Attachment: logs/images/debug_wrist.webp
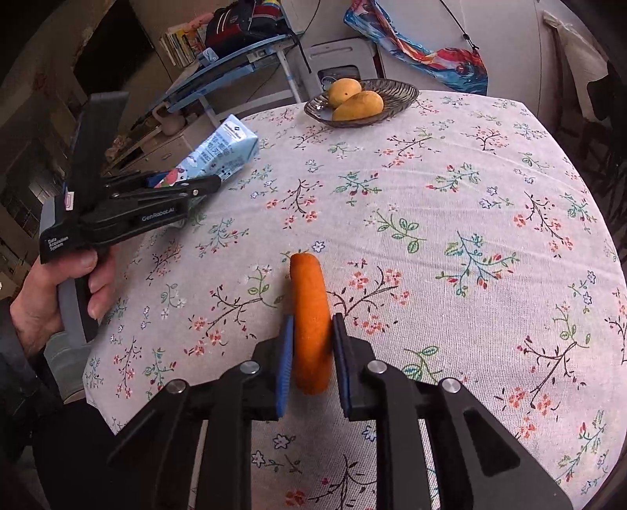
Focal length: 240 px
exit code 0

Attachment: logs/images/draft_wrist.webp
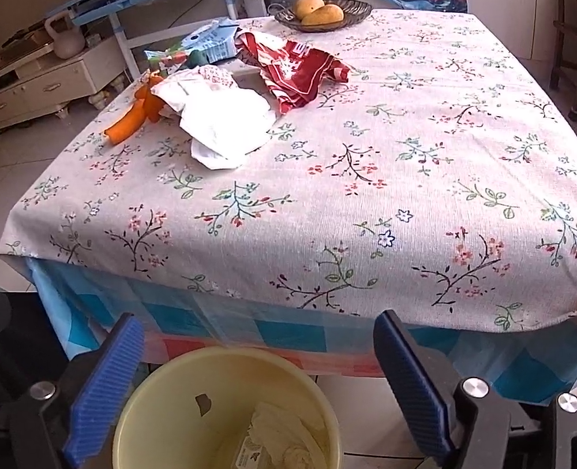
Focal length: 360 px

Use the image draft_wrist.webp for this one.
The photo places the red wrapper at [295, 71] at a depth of 320mm.
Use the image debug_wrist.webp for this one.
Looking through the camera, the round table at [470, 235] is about 129mm away.
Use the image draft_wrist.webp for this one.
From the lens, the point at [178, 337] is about 342mm away.
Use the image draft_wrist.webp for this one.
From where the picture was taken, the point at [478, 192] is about 191mm away.
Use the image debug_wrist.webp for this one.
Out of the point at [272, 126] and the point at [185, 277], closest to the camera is the point at [185, 277].
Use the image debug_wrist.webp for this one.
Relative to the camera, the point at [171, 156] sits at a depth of 1340mm.
